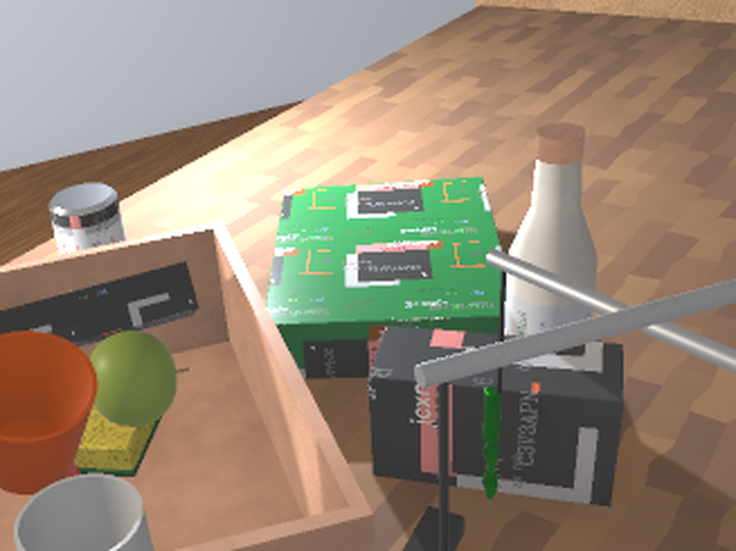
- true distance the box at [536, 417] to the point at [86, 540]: 12 in
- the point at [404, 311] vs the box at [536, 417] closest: The box at [536, 417]
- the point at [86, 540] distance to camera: 24 in
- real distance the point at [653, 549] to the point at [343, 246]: 15 in
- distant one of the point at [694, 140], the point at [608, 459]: The point at [694, 140]
